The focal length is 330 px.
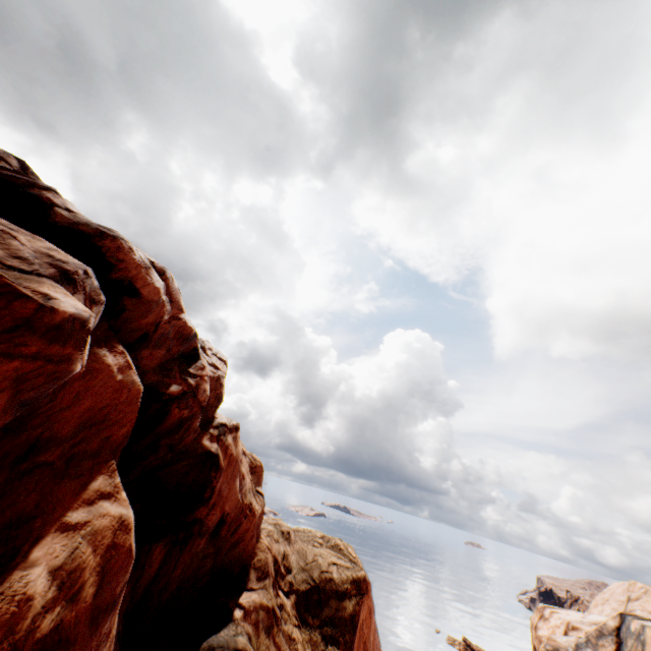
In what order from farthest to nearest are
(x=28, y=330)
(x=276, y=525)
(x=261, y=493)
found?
(x=276, y=525) > (x=261, y=493) > (x=28, y=330)

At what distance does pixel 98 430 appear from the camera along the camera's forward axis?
6.92 m

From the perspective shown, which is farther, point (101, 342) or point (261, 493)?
point (261, 493)

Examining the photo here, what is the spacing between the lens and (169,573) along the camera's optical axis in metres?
10.2

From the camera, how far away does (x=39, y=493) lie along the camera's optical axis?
560cm

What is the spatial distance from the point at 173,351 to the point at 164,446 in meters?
3.07

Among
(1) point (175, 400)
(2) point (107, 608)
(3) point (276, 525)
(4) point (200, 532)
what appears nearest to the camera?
(2) point (107, 608)

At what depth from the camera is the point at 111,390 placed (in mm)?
6805

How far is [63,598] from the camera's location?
5051mm

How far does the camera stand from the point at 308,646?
46.2ft

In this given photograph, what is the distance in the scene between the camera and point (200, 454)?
11.4 metres

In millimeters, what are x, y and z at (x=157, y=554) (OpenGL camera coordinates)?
(-4966, -6766, -9602)

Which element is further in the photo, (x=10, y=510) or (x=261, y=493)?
(x=261, y=493)

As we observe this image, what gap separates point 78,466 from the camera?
6.48 metres

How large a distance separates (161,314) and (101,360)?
9.73 ft

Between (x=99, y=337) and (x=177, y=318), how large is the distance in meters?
3.83

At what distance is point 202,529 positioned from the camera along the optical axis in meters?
11.7

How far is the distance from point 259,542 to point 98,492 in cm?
1200

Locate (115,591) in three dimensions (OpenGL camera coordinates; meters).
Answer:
(-4.03, -5.10, -6.25)

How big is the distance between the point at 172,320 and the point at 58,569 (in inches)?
260

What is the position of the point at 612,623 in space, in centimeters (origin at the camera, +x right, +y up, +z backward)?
(1917, -1985, -2172)

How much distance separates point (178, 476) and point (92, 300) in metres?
7.27

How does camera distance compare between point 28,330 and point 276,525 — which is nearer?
point 28,330
